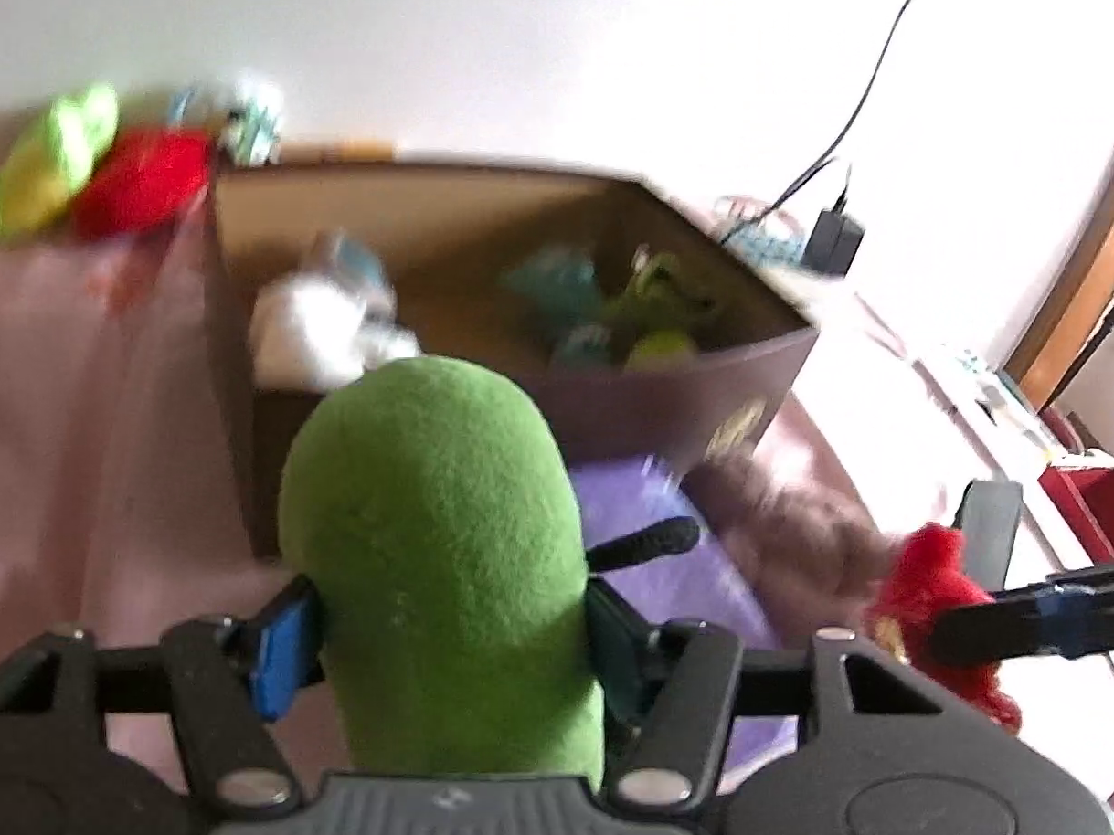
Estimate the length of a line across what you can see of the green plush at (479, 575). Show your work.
Physical size ≈ 5.1 cm
Edges: (318, 592), (585, 564)
Size in pixels = √((585 − 318)² + (592 − 564)²) = 268 px
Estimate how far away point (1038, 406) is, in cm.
134.1
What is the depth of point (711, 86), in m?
0.695
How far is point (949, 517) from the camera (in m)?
0.426
